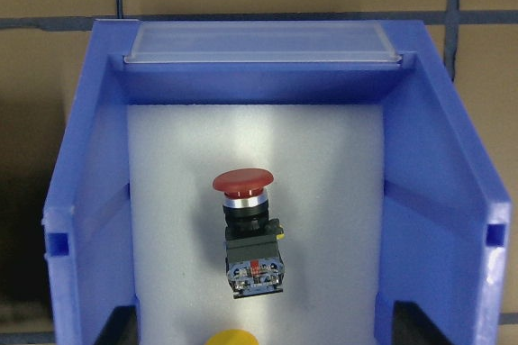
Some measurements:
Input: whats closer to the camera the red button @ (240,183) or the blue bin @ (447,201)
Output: the blue bin
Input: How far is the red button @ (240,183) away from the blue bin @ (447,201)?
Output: 11.2 centimeters
